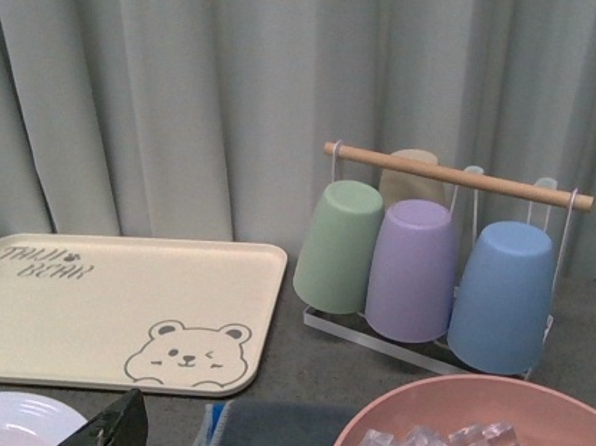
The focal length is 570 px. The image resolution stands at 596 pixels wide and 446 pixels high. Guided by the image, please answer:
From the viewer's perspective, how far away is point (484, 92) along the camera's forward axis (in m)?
0.642

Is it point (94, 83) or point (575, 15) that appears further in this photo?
point (94, 83)

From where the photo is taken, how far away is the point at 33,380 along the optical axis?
1.703 ft

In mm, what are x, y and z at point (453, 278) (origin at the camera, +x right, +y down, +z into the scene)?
(130, 47, 471)

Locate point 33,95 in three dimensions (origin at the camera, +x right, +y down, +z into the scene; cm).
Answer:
(-28.7, -13.8, 64.7)

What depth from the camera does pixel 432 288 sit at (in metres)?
0.461

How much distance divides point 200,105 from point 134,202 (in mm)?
169

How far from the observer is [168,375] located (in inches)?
20.81

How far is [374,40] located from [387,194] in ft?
0.540

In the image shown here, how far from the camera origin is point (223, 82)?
0.654 m

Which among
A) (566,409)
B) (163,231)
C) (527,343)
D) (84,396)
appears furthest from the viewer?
(163,231)

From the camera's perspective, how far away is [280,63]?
61.9cm

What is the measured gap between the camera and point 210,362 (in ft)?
1.783

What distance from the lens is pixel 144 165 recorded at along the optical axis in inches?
26.92

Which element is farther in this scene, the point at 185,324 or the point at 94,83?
the point at 94,83

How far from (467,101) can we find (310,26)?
183 millimetres

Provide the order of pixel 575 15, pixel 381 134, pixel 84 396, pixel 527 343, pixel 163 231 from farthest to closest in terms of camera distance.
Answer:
1. pixel 163 231
2. pixel 381 134
3. pixel 575 15
4. pixel 84 396
5. pixel 527 343

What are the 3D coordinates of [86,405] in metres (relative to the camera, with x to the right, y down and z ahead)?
(-0.186, 0.161, 0.497)

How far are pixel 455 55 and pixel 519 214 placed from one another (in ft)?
0.593

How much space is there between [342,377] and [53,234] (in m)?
0.447

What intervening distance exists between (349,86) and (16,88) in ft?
1.236

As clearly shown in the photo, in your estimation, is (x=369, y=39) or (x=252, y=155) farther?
(x=252, y=155)

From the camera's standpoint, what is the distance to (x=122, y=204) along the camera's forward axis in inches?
29.23
